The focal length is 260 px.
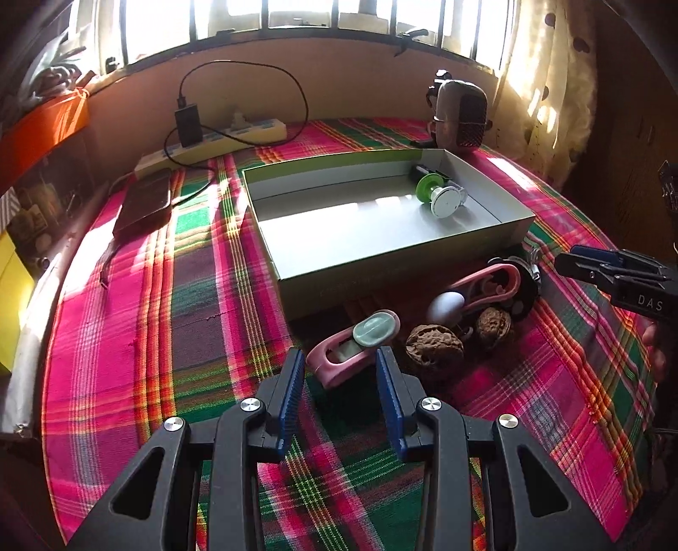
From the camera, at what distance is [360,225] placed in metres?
0.214

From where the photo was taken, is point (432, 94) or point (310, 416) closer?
point (310, 416)

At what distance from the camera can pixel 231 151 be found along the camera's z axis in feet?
1.122

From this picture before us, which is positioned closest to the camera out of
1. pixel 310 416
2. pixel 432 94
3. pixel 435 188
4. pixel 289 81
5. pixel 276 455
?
pixel 276 455

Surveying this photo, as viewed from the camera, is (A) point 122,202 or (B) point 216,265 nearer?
(B) point 216,265

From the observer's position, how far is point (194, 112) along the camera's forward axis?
0.289 meters

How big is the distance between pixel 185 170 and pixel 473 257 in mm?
390

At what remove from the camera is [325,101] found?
0.451 m

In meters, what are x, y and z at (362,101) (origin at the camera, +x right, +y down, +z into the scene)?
(0.053, -0.420, 0.476)

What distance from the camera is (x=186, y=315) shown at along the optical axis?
0.498ft

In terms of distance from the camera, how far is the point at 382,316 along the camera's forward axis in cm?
12.9

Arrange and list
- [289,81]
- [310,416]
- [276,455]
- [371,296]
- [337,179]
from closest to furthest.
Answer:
[276,455] < [310,416] < [371,296] < [337,179] < [289,81]

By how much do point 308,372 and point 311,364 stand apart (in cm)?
1.3

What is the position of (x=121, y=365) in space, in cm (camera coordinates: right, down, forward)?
(-14.3, 5.1, 12.2)

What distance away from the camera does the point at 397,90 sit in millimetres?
476

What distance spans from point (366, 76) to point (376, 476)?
25.36 inches

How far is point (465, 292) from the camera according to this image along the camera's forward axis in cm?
14.8

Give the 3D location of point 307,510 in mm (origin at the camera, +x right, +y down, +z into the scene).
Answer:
(-14, 101, 87)

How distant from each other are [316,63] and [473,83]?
460mm

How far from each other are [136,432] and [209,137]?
1.360 feet

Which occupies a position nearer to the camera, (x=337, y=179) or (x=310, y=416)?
(x=310, y=416)

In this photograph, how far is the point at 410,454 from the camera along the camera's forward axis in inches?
2.51

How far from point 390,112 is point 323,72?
0.651 ft
